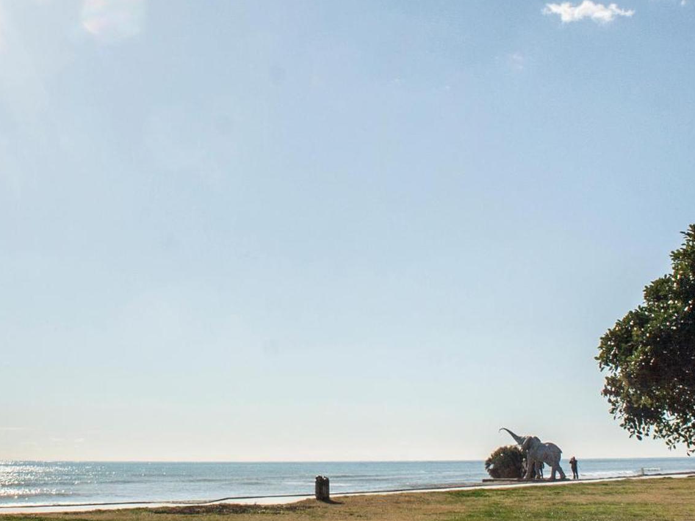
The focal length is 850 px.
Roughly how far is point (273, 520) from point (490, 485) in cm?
3125

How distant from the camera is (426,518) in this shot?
31840mm

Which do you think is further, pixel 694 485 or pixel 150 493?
pixel 150 493

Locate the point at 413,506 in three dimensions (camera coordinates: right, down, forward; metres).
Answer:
(2.96, 10.93, 38.35)

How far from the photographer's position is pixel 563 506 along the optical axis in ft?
122

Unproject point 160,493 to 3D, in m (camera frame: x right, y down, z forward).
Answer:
(-15.88, 19.74, 73.76)

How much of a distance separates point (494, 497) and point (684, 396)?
23846mm

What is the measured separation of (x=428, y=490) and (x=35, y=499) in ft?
123

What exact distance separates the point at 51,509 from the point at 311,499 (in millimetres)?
12433

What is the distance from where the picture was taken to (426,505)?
38525mm

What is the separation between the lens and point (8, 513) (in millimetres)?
32784

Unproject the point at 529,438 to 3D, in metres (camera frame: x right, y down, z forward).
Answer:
(15.86, 15.39, 74.10)

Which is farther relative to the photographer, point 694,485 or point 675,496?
point 694,485

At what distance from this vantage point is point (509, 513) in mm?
33331

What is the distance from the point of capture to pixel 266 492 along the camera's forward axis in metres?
71.1

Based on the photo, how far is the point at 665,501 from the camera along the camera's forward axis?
38.5m

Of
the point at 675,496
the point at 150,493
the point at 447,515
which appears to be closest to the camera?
the point at 447,515

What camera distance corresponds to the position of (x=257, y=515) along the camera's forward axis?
3397cm

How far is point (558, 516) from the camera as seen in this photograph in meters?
32.2

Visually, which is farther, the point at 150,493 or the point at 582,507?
the point at 150,493

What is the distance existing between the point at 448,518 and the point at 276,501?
46.5ft

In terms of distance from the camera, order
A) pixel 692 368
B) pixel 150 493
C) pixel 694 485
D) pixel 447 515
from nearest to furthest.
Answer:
pixel 692 368
pixel 447 515
pixel 694 485
pixel 150 493

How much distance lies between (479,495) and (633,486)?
41.8ft
